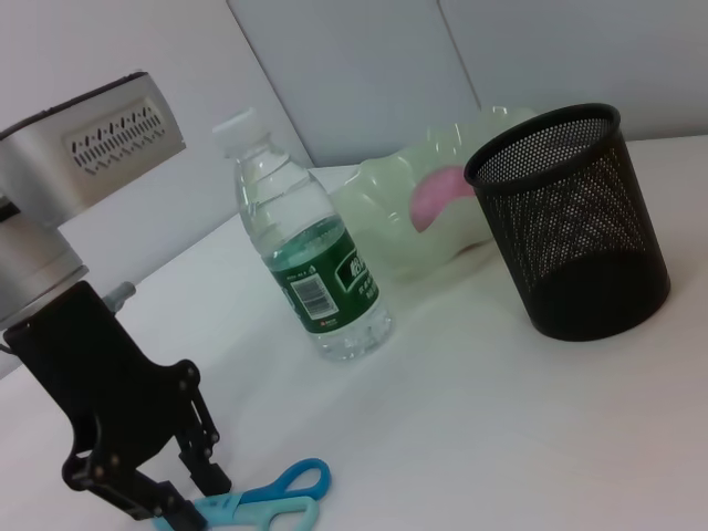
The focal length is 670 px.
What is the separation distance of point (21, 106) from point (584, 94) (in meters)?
0.641

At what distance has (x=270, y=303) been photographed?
62.1 cm

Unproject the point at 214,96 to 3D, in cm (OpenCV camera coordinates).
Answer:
(-20.3, -23.6, 92.9)

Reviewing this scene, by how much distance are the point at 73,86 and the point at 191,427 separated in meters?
0.614

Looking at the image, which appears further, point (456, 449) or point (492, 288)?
point (492, 288)

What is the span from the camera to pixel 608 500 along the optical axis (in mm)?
275

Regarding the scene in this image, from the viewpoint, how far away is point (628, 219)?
34.3cm

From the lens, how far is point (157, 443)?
34.2cm

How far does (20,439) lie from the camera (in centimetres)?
61.6

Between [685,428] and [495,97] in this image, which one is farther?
[495,97]

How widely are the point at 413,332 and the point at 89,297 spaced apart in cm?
21.5

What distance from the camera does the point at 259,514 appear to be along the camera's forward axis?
36.3 centimetres

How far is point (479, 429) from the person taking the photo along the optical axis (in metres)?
0.346

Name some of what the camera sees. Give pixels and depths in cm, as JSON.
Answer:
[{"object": "bottle", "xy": [312, 260], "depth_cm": 42.7}]

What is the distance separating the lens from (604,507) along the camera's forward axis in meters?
0.274

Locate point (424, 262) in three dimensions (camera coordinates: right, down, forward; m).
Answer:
(0.048, -0.004, 0.512)

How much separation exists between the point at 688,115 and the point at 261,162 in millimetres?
335

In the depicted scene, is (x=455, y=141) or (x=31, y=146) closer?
(x=31, y=146)
